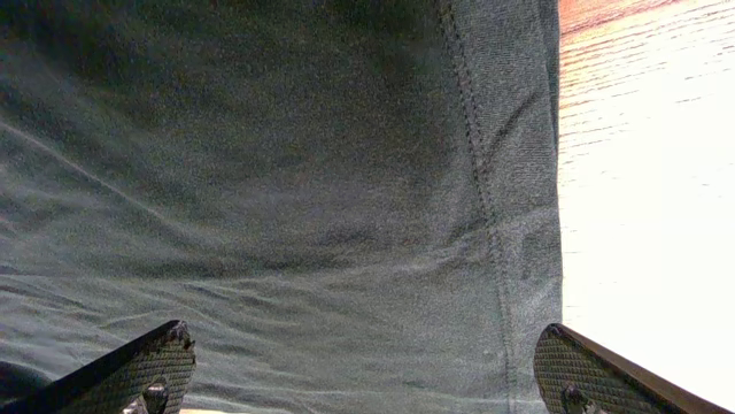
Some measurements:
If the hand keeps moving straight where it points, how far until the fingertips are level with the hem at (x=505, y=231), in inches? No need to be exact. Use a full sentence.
Depth-wise, along the approach, the hem at (x=505, y=231) lies in front of the fingers by 2 inches.
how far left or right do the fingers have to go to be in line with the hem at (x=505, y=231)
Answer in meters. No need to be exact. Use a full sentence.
With respect to the gripper tips, the lateral displacement of the hem at (x=505, y=231) is 0.05 meters right.
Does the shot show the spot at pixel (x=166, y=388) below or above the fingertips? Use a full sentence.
The spot at pixel (x=166, y=388) appears below the fingertips in the shot.
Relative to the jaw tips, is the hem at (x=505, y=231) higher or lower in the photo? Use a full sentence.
In the photo, the hem at (x=505, y=231) appears higher than the jaw tips.
